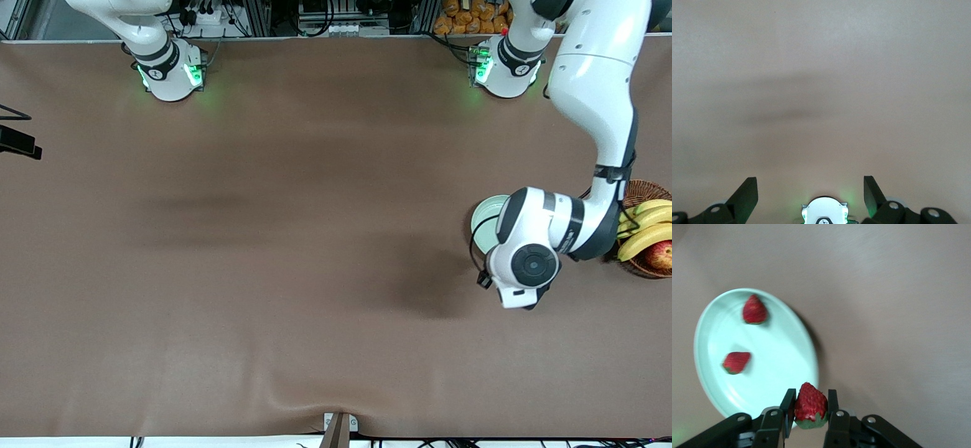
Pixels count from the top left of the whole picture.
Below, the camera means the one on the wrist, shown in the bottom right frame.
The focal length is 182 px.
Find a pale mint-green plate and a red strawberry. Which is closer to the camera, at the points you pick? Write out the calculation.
Pale mint-green plate: pixel (780, 359), depth ~ 24.7 cm
Red strawberry: pixel (811, 405), depth ~ 14.1 cm
Compare the depths: 14.1 < 24.7
Closer: red strawberry
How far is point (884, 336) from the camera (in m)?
0.199
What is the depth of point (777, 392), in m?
0.257
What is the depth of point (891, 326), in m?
0.194
